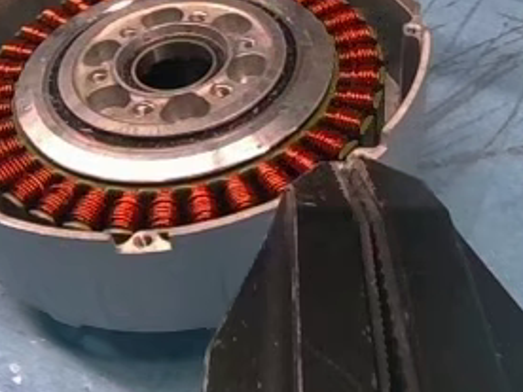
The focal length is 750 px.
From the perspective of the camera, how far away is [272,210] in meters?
0.112

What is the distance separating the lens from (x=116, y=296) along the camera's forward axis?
0.398 ft

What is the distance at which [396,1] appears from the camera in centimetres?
14.8

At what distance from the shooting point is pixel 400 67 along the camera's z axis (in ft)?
0.499

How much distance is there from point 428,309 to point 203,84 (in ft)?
0.271

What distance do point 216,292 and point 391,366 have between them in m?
0.059

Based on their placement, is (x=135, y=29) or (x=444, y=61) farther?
(x=444, y=61)

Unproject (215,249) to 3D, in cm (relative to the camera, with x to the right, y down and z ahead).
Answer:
(-0.7, 0.8, 11.4)

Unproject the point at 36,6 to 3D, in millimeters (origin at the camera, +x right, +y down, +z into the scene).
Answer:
(-52, -44, 169)

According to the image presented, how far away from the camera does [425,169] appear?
0.161 metres

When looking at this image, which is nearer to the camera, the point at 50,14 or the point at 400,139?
the point at 400,139

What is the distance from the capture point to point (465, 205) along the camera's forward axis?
15.4 centimetres

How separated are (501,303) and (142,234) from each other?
59 mm

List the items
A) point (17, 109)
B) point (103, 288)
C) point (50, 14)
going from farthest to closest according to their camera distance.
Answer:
point (50, 14) > point (17, 109) > point (103, 288)

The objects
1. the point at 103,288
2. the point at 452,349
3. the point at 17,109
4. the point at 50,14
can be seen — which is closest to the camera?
the point at 452,349

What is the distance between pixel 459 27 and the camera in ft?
0.625

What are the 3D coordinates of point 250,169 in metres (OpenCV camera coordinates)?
(-0.002, -0.005, 0.130)

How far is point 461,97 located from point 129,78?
0.256ft

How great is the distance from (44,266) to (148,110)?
1.43 inches

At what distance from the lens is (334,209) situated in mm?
84

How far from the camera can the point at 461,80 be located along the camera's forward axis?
0.178 metres

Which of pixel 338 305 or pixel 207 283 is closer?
pixel 338 305

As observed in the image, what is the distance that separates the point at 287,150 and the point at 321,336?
2.61 inches
